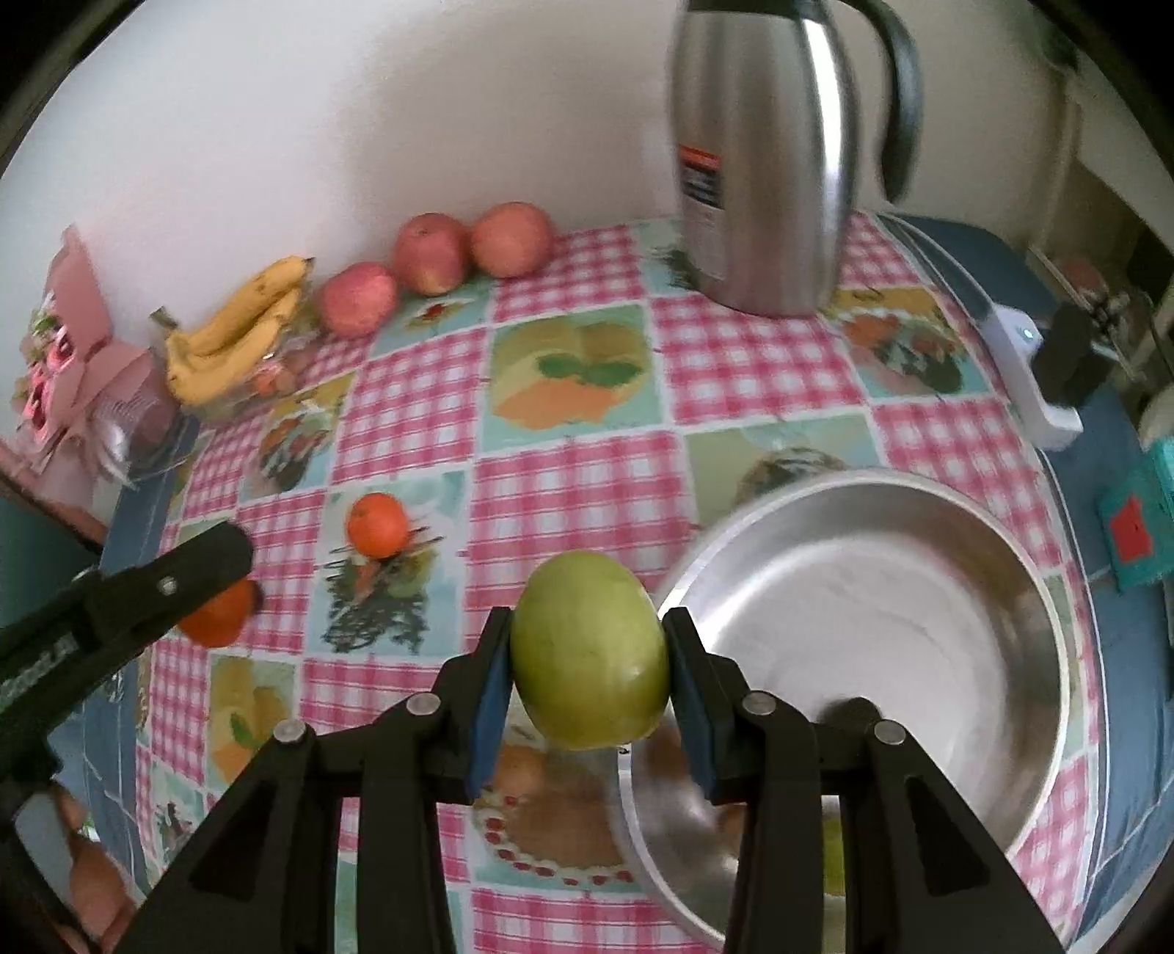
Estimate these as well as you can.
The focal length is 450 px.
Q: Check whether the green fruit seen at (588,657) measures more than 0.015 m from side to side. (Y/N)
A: Y.
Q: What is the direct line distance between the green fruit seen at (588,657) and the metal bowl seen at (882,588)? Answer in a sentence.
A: As the crow flies, the green fruit seen at (588,657) to the metal bowl seen at (882,588) is 0.176 m.
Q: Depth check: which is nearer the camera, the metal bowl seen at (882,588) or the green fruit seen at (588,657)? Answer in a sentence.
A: The metal bowl seen at (882,588) and the green fruit seen at (588,657) differ in depth, and the closer of them is the green fruit.
